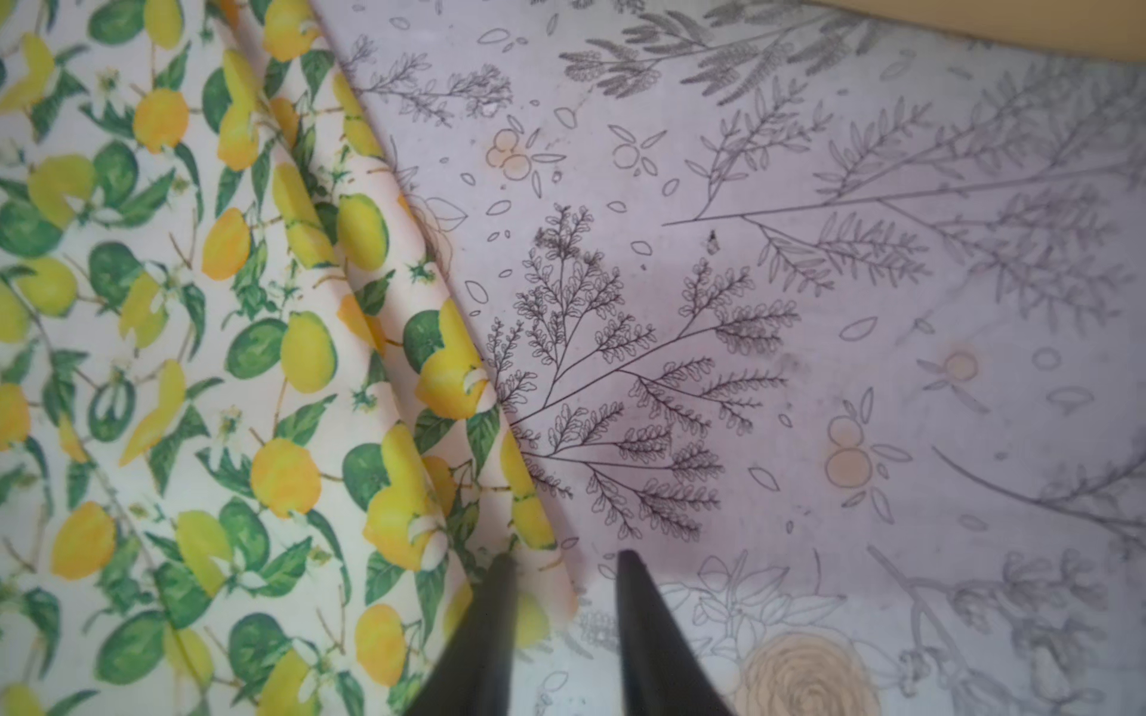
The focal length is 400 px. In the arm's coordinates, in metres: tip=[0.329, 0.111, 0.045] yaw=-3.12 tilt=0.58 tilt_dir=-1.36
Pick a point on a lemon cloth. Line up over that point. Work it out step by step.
Lemon cloth: at (268, 483)
Spot straight below the gripper: (575, 529)
Gap right in the picture ≈ -0.096 m
Gap up in the picture ≈ 0.014 m
Picture right, in the arm's axes = (cos(yaw), sin(yaw)) = (cos(-3.12), sin(-3.12)) = (-1.000, -0.022)
Picture up, in the arm's axes = (-sin(yaw), cos(yaw)) = (0.022, -1.000)
Move = gap right × picture right + gap up × picture up = -0.096 × (-1.000, -0.022) + 0.014 × (0.022, -1.000) = (0.096, -0.012) m
Goal = tip + move = (0.329, 0.111) + (0.096, -0.012) = (0.425, 0.099) m
Length of the move = √(0.096² + (-0.012)²) = 0.097 m
Lined up before moving (within 0.02 m)? 0.097 ≥ 0.02, so no
